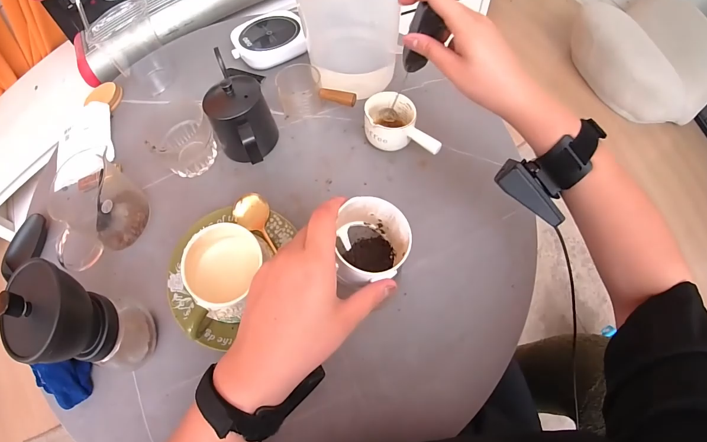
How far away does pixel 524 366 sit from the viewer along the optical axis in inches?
22.34

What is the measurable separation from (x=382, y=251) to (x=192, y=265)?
7.58 inches

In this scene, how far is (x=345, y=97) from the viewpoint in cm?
45.0

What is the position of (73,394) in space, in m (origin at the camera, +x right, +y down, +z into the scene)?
(-0.334, 0.201, 0.308)

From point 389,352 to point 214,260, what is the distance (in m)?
0.218

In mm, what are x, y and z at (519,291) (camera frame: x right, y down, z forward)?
(196, 75, 393)

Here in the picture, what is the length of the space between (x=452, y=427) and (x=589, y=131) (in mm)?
319

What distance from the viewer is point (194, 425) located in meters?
0.226

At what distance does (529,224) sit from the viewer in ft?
1.386

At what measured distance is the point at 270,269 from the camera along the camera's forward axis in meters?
0.246

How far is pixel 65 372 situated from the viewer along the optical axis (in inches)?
11.68

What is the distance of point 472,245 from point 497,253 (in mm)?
33

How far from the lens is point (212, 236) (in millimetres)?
353

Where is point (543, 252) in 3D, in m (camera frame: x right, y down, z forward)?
(0.634, 0.083, 1.096)

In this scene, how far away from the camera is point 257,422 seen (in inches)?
8.32

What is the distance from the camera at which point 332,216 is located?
26.8cm
